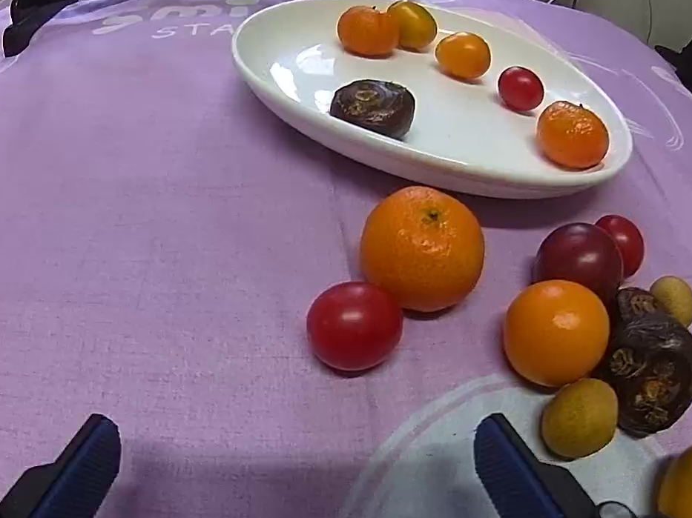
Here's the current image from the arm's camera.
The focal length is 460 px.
how wide the small red tomato @ <354, 321> is? Answer in mm. Just the number. Answer: 30
Depth to the orange @ <420, 241>, please. Answer in mm. Just the number. Answer: 144
Please give distance of the white plate @ <465, 144> from the orange @ <420, 241>. Answer in mm. Just the number. Answer: 119
Report the depth value at the small red tomato @ <354, 321>. Answer in mm. Just the number. Answer: 136
